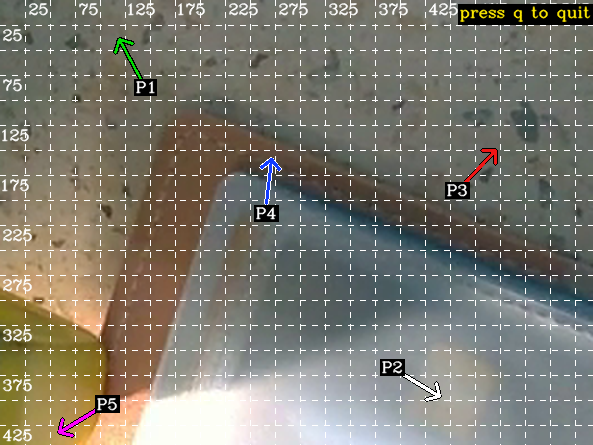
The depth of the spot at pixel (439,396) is 11.2 centimeters.
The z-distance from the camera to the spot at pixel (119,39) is 13.3 centimeters.
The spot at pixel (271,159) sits 12.7 centimeters from the camera.
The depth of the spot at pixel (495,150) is 12.0 centimeters.
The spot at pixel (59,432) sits 11.6 centimeters from the camera.
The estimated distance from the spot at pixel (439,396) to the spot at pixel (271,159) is 4.0 centimeters.
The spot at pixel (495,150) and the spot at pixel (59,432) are 6.9 centimeters apart.
